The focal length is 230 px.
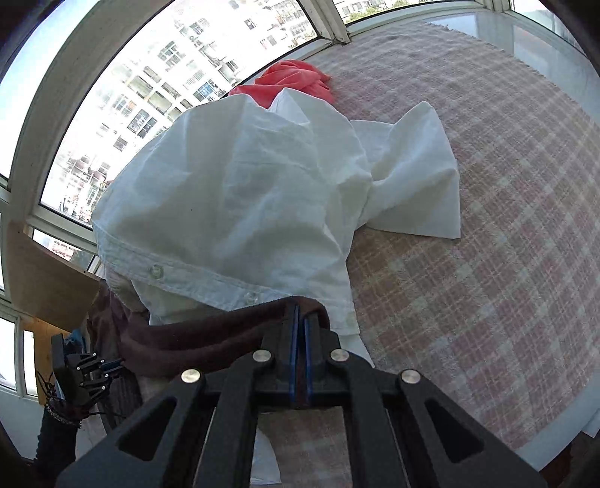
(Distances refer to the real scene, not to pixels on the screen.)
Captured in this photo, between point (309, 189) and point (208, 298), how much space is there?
0.099 m

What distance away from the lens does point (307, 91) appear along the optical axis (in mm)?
244

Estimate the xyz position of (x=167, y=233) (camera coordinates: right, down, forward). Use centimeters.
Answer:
(-8.8, -1.1, 13.6)

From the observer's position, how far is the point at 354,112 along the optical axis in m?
0.262

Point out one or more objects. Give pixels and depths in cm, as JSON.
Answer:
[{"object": "red cloth", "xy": [293, 80], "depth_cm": 22.6}, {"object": "white shirt", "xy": [240, 195], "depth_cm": 13.5}]

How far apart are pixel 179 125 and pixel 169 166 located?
34 mm

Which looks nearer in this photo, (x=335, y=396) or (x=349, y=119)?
(x=335, y=396)

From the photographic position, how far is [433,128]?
0.155 metres

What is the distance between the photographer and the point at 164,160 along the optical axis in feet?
0.440

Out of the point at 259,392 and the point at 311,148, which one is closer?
the point at 259,392

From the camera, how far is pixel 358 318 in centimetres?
18.4

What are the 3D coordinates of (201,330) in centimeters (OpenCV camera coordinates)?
(-6.8, 5.7, 14.5)

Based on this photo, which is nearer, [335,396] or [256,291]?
[335,396]

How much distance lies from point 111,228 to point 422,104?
281 millimetres

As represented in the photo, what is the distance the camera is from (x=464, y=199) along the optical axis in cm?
16.8

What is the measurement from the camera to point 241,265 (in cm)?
14.4

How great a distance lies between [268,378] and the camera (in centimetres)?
7.1

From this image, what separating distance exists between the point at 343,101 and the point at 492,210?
0.245 metres
